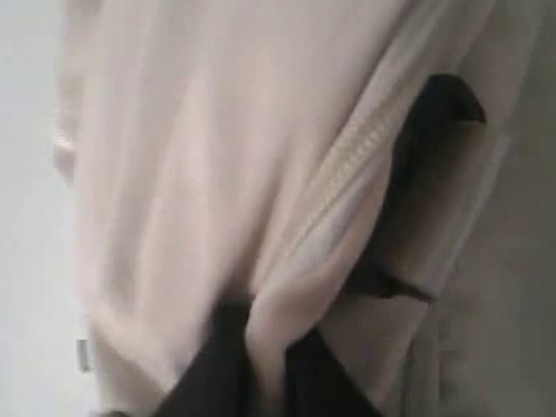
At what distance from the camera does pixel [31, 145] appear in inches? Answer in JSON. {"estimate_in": 11.1}
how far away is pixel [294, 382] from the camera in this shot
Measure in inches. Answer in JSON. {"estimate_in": 3.5}
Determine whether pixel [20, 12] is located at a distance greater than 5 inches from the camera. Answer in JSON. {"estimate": true}
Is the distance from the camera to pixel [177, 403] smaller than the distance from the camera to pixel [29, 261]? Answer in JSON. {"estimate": true}
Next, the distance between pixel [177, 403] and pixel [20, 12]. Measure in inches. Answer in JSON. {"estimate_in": 10.3}
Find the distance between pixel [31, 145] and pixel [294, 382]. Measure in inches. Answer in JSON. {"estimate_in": 9.1}
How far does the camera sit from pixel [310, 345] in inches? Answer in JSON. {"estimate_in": 4.0}
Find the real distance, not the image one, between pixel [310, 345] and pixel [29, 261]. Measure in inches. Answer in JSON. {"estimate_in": 8.3}
